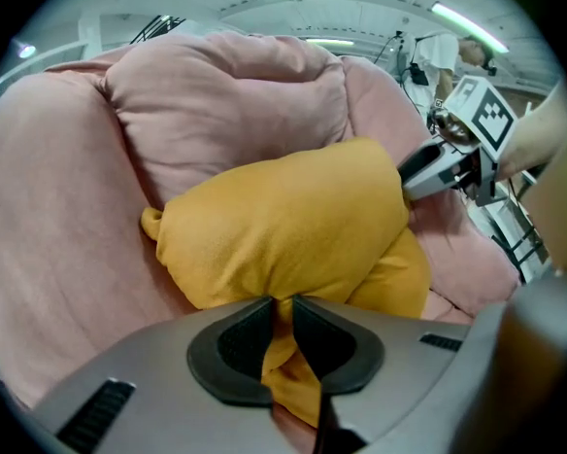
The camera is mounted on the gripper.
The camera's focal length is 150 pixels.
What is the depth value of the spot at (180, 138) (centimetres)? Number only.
9.2
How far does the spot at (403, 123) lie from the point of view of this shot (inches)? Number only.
8.1
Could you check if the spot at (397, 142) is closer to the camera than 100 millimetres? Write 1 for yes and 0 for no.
0
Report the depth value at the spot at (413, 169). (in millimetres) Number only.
183
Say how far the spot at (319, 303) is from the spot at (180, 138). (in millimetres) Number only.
161
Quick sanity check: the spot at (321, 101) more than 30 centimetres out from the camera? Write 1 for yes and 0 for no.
0
